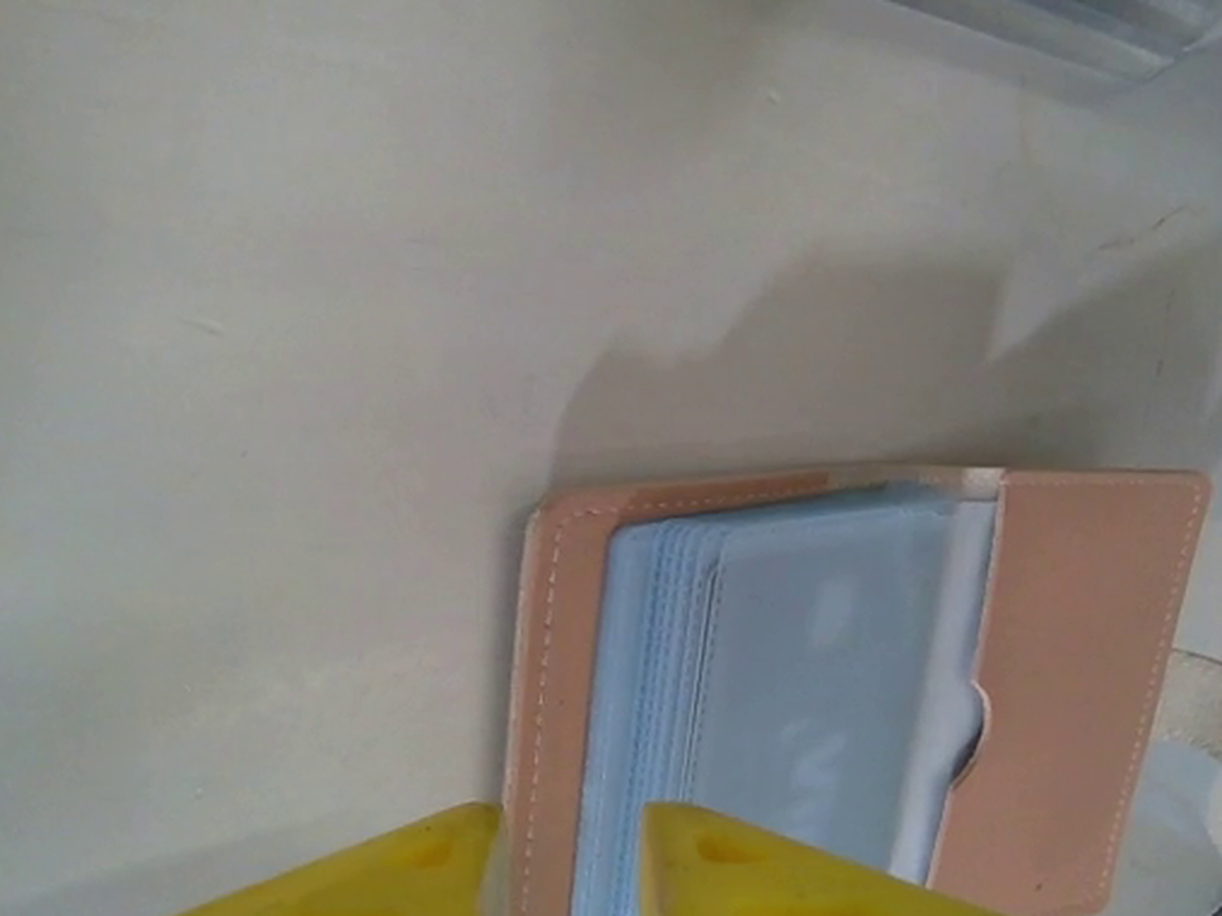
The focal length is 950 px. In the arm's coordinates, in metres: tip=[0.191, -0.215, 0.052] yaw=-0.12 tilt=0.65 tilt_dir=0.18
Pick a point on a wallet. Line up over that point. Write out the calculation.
Wallet: at (1025, 589)
Going straight down, the gripper lands at: (401, 705)
Error right in the image ≈ 0.125 m
Error up in the image ≈ -0.009 m, after correcting for the viewing angle (in raw pixels, the point is above the landing spot)
Image right, in the arm's axes = (cos(yaw), sin(yaw)) = (cos(-0.12), sin(-0.12)) = (0.993, -0.120)
Image up, in the arm's axes = (-sin(yaw), cos(yaw)) = (0.120, 0.993)
Move = error right × image right + error up × image up = 0.125 × (0.993, -0.120) + (-0.009) × (0.120, 0.993) = (0.123, -0.024) m
Goal = tip + move = (0.191, -0.215) + (0.123, -0.024) = (0.314, -0.239) m
Distance to move = √(0.123² + (-0.024)²) = 0.125 m
Lined up before the move (within 0.02 m)? 0.125 ≥ 0.02, so no
